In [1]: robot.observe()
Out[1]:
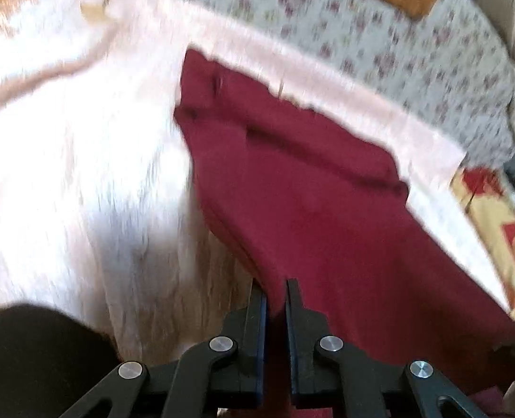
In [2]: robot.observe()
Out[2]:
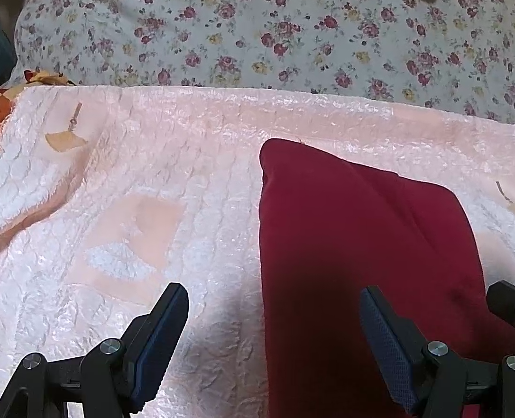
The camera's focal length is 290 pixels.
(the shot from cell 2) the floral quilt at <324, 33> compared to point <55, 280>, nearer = point <55, 280>
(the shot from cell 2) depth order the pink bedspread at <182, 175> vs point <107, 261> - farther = pink bedspread at <182, 175>
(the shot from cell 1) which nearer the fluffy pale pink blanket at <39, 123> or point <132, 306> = point <132, 306>
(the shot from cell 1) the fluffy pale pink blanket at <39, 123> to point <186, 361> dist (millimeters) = 283
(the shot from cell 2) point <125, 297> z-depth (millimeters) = 215
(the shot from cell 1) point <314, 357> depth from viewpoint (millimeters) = 72
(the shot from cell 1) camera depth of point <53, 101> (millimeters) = 246
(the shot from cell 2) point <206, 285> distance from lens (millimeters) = 234
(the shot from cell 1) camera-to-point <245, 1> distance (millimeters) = 476
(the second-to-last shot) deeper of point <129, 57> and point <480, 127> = point <480, 127>
